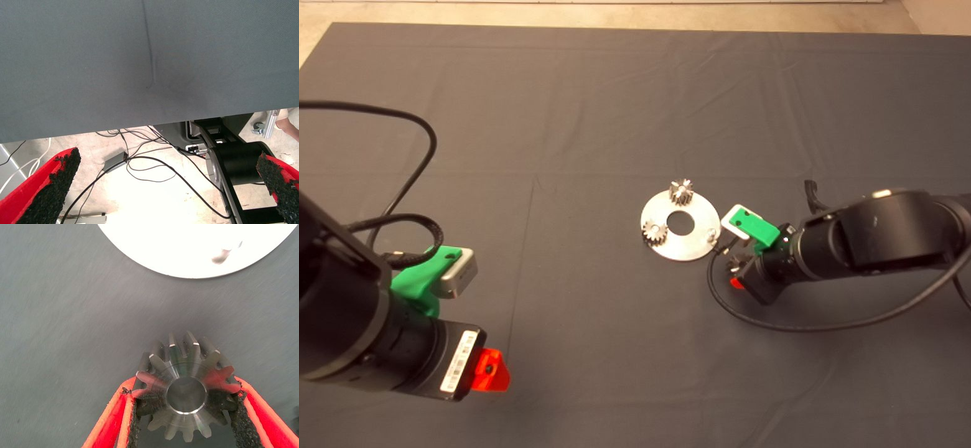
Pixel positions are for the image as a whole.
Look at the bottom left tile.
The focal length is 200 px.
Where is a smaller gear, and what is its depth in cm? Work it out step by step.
Location: (186, 387)
Edges: (152, 348), (210, 423)
Span in the image = √((210 - 152)² + (423 - 348)²) = 95 px
True span ≈ 3.7 cm
Depth = focal length × true span / span in the image = 200 × 3.7 / 95 = 7.8 cm
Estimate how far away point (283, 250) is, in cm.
12.7
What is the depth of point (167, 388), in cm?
7.6
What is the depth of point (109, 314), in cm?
13.0
